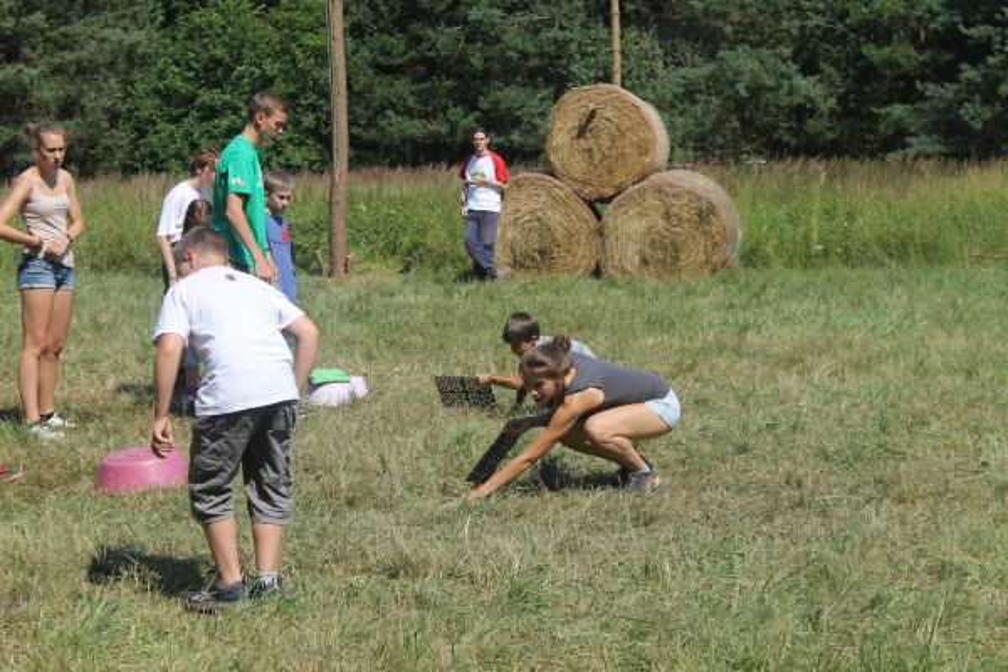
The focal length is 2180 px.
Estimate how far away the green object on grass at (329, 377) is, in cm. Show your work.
Edge pixels: (309, 376), (349, 376)
True size ≈ 25.8 cm
Size in pixels = 349 − 309 = 40 px
Distance = focal length × true size ÷ size in pixels = 2180 × 25.8 ÷ 40 = 1406.1 cm
